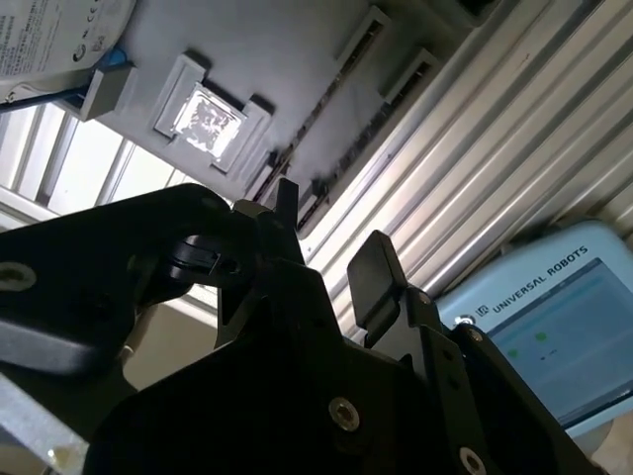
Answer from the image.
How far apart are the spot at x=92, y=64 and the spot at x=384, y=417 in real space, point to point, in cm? around 23.9cm
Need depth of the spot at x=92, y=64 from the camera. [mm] around 217mm
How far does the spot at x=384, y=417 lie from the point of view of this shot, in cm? around 7.1cm
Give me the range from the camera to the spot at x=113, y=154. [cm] around 27.9cm
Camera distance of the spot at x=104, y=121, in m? around 0.261m
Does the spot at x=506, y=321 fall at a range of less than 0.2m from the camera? no
